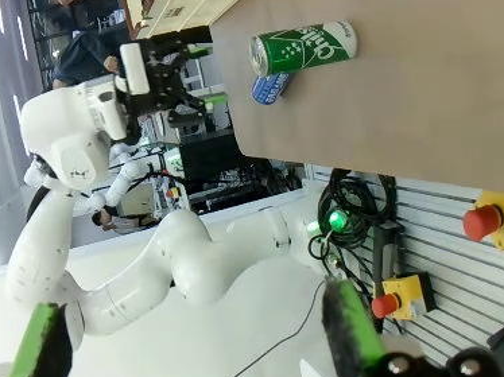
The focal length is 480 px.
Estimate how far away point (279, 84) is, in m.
0.836
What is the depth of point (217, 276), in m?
0.986
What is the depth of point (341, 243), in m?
0.982
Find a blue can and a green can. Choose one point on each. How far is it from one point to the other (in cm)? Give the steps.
Blue can: pixel (260, 92), depth ~ 86.4 cm
Green can: pixel (293, 50), depth ~ 57.7 cm
Gap across the image ~ 0.9 cm
Depth gap = 86.4 - 57.7 = 28.7 cm
Total distance = sqrt(gap across the image**2 + depth gap**2) = sqrt(0.9**2 + 28.7**2) = 28.7 cm
